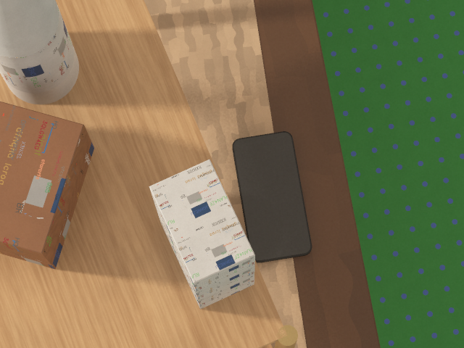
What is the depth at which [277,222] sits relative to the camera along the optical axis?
1648 millimetres

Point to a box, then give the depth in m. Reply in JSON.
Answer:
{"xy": [204, 233], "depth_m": 1.154}

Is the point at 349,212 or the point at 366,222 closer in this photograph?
the point at 349,212

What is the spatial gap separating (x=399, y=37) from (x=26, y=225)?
52.31 inches

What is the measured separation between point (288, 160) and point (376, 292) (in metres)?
0.724

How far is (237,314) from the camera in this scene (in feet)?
4.284

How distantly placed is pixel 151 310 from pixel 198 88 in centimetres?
45.8

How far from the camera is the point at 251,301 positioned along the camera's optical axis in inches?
51.52

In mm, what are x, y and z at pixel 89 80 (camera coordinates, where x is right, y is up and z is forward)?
(-143, 94, 1362)

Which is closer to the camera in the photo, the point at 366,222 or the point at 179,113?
the point at 179,113

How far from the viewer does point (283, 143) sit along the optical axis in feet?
5.480

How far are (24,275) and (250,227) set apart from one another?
1.314 ft

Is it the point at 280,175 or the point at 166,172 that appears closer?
the point at 166,172

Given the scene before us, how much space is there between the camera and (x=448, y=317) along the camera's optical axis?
2.321m

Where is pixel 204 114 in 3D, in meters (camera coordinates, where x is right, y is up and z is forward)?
(-0.035, 0.074, 1.689)

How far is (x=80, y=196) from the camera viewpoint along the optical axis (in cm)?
133.4

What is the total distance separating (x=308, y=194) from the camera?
1.665 m

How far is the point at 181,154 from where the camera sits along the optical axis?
1.343m
